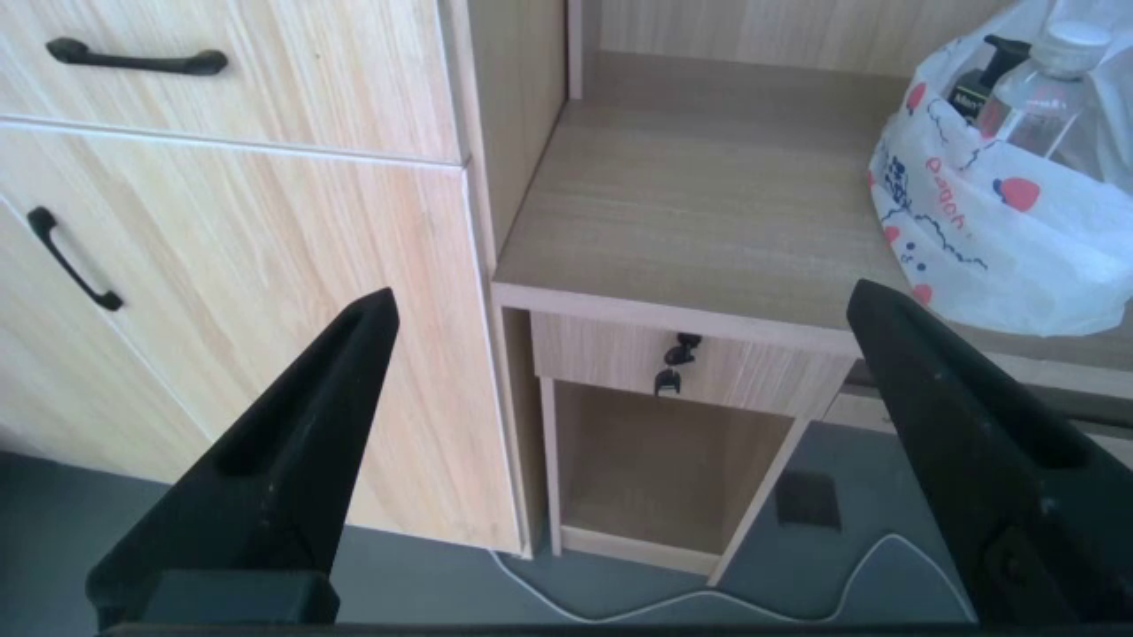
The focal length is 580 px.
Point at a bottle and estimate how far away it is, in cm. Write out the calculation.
Location: (1036, 103)
Opposite edges: (1019, 66), (1080, 108)
Size in pixels = sqrt((1080 - 1019)^2 + (108 - 66)^2) = 74 px
Real size ≈ 4.9 cm
Distance = focal length * real size / size in pixels = 580 * 4.9 / 74 = 38.4 cm
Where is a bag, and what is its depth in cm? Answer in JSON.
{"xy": [1004, 227], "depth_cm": 42.9}
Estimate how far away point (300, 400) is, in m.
0.098
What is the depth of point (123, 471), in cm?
98.2
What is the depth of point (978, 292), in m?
0.450
